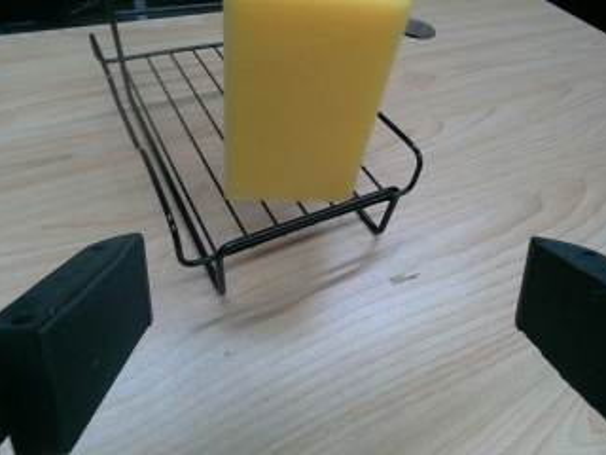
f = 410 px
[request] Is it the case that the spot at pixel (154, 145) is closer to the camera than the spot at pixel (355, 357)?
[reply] No.
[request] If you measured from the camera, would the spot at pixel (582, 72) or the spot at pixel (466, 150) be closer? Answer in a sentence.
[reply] In the depth comparison of the spot at pixel (582, 72) and the spot at pixel (466, 150), the closer one is the spot at pixel (466, 150).
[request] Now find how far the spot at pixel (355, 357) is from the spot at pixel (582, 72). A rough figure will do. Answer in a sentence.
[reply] The 3D distance between the spot at pixel (582, 72) and the spot at pixel (355, 357) comes to 43 cm.
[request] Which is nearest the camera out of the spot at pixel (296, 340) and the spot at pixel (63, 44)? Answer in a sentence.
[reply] The nearer to the camera, of the spot at pixel (296, 340) and the spot at pixel (63, 44), is the spot at pixel (296, 340).
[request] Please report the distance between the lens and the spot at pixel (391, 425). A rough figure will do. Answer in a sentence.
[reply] Measured from the camera, the spot at pixel (391, 425) is 19 cm away.
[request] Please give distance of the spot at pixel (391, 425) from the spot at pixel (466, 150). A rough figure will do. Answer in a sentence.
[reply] distance from the spot at pixel (391, 425) to the spot at pixel (466, 150) is roughly 23 cm
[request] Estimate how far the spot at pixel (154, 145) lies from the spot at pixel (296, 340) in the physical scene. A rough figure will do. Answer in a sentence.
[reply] Going straight from the spot at pixel (296, 340) to the spot at pixel (154, 145) covers 17 cm.
